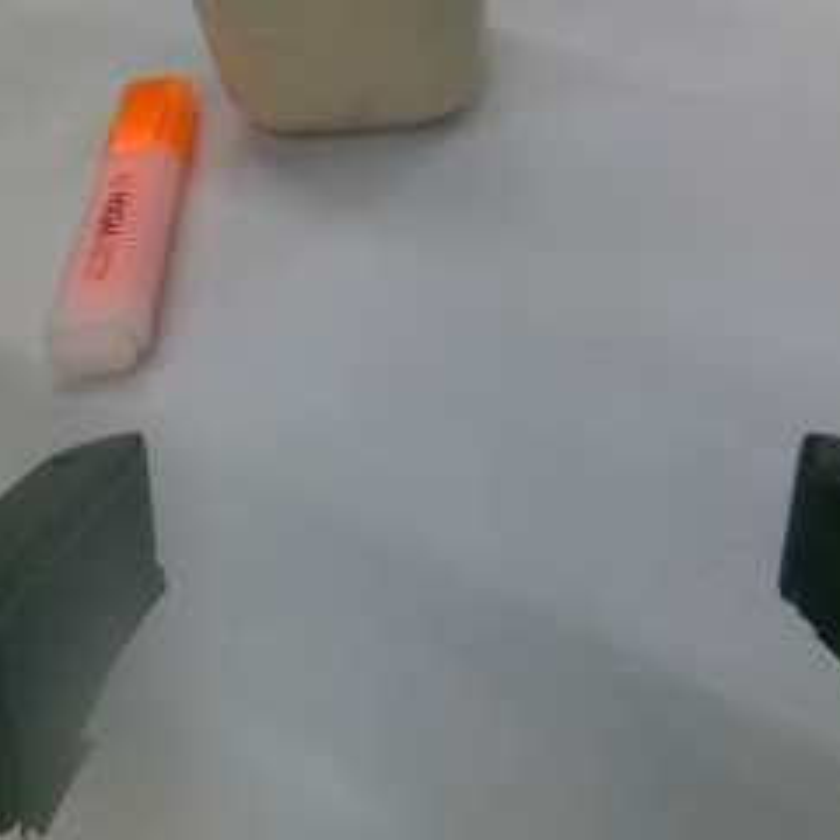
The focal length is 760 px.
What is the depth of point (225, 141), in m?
0.243
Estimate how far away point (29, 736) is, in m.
0.066
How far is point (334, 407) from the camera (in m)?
0.175
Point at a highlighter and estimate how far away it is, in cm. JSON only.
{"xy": [99, 323], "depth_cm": 18.1}
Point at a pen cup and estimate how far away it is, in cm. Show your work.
Position in the image: (334, 64)
Endpoints: (218, 66), (481, 66)
Span in the image = 481 − 218 = 263 px
True span ≈ 7.6 cm
Distance from the camera = focal length × true span ÷ span in the image = 760 × 7.6 ÷ 263 = 22.0 cm
